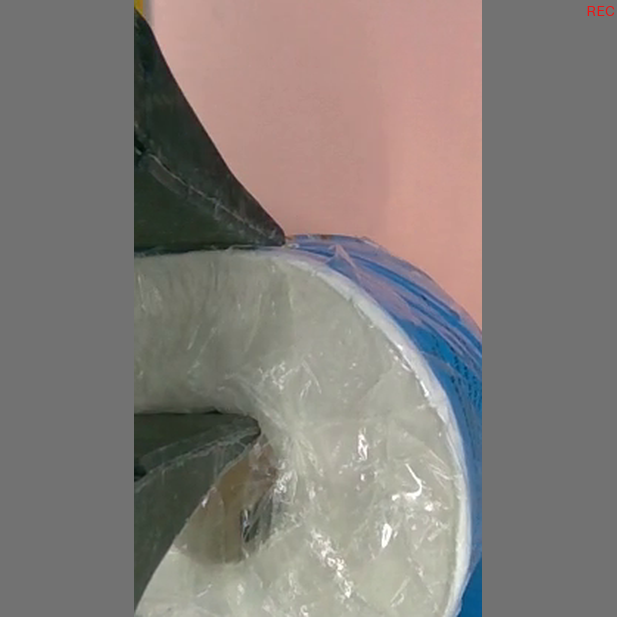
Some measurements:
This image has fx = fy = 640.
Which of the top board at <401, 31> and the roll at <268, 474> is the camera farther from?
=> The top board.
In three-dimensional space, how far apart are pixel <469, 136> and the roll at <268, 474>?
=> Around 19 centimeters.
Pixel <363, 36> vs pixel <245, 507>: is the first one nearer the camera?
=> No.
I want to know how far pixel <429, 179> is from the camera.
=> Around 27 centimeters.
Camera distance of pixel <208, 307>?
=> Around 13 centimeters.
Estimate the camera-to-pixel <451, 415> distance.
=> Around 12 centimeters.
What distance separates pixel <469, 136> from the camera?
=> Around 27 centimeters.
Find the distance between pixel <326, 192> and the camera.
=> Around 25 centimeters.
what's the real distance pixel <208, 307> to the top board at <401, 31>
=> Around 17 centimeters.
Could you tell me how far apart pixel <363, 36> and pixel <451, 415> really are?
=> Around 18 centimeters.
